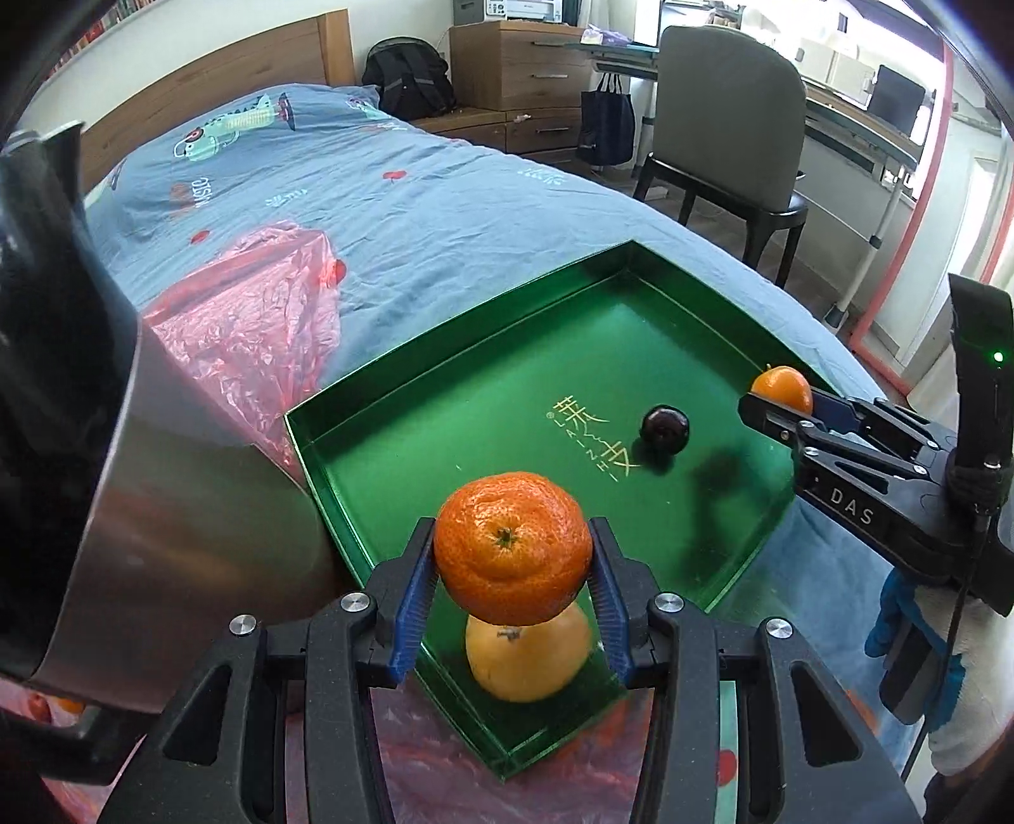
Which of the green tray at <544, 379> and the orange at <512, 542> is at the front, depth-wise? orange
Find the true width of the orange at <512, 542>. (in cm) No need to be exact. 4
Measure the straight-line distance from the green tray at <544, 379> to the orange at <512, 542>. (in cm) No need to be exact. 17
